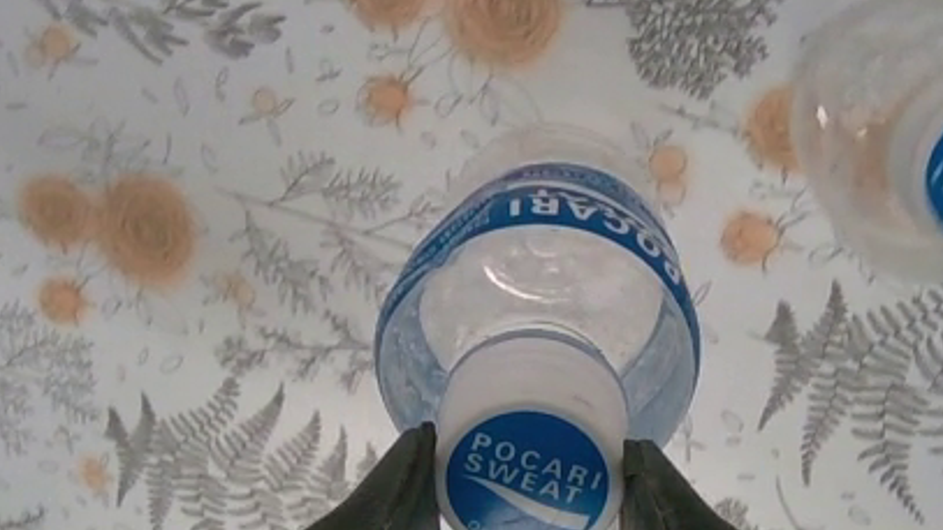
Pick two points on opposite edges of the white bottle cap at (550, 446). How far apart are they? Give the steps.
True size ≈ 2.8 cm
Edges: (439, 440), (622, 451)
Size in the image = √((622 - 439)² + (451 - 440)²) = 183 px
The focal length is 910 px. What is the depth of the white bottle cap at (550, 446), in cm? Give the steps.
Distance = focal length × true size / size in the image = 910 × 2.8 / 183 = 13.9 cm
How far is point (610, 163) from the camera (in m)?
0.32
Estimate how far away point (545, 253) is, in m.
0.17
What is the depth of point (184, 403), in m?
0.39
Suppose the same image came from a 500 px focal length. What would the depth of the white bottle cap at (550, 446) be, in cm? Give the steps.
Distance = focal length × true size / size in the image = 500 × 2.8 / 183 = 7.7 cm
